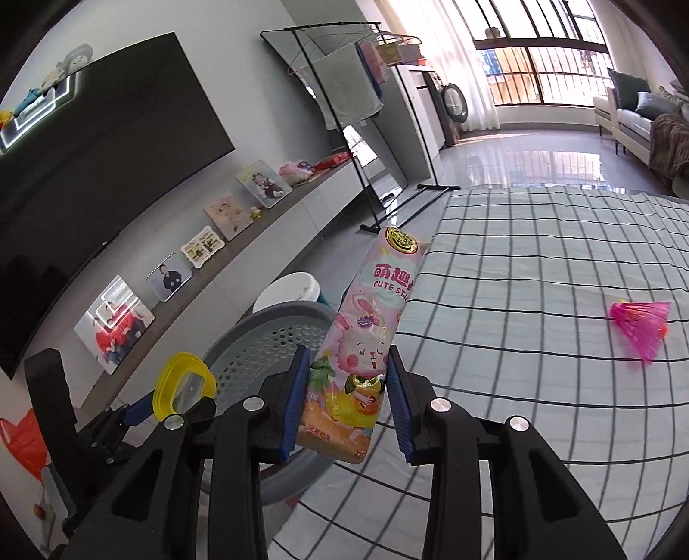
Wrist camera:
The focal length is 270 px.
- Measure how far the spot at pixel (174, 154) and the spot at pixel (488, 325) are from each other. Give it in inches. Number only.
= 47.0
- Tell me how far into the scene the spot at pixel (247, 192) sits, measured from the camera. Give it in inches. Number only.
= 46.1
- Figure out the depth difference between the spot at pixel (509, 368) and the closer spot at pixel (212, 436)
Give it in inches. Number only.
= 4.8
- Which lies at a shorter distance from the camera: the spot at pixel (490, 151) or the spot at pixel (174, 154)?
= spot at pixel (174, 154)
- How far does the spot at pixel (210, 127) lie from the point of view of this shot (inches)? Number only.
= 35.3
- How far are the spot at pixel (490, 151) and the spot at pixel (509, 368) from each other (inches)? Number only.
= 94.9
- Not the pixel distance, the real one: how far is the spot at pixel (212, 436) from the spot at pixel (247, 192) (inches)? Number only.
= 51.5
